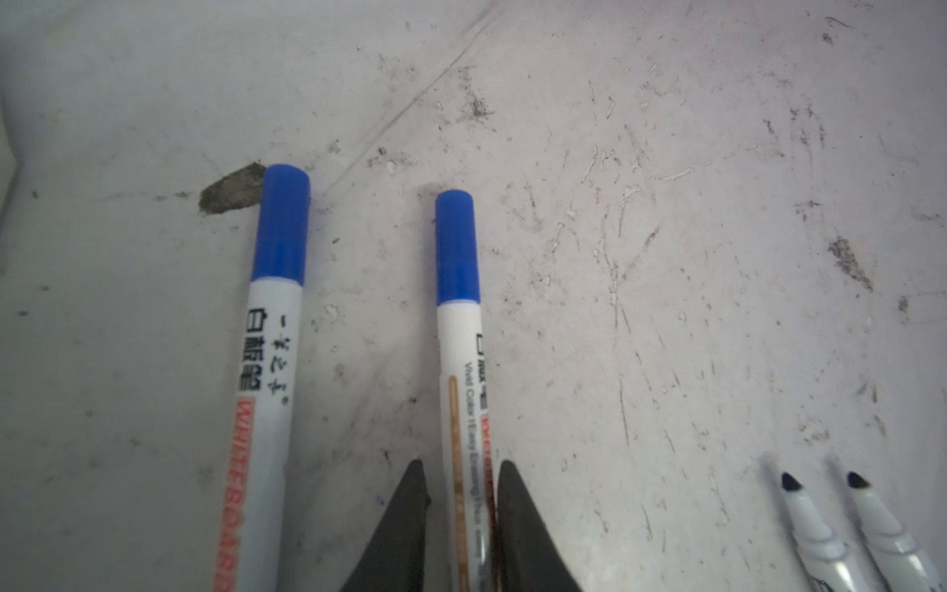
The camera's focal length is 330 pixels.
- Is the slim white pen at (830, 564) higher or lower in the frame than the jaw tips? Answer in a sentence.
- The slim white pen at (830, 564) is lower in the frame.
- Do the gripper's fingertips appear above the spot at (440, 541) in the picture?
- Yes.
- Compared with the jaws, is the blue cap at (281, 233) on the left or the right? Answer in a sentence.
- For alignment with the blue cap at (281, 233), the direction of travel is left.
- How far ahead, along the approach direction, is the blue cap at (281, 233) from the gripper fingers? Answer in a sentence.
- Looking down the gripper's axis, the fingertips are behind the blue cap at (281, 233) by 3.2 cm.
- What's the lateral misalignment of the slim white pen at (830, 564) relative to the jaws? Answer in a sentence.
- Seen from the wrist camera, the slim white pen at (830, 564) is offset from the fingertips by 11.8 cm right.
